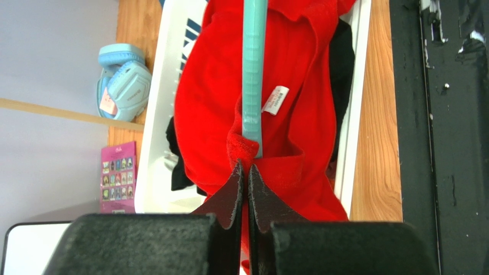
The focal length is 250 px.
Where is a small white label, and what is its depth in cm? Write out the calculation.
Location: (274, 102)
Edges: (268, 112), (282, 86)
Apparent size = √((282 − 268)² + (112 − 86)²) = 30 px
Physical size ≈ 2.6 cm
Distance = focal length × physical size / apparent size = 250 × 2.6 / 30 = 21.7 cm
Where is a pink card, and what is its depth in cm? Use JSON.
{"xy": [117, 182], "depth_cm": 64.3}
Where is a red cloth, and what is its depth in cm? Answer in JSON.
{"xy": [299, 130], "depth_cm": 20.5}
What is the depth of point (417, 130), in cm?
34.4
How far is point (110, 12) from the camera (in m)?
0.727
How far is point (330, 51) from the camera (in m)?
0.218
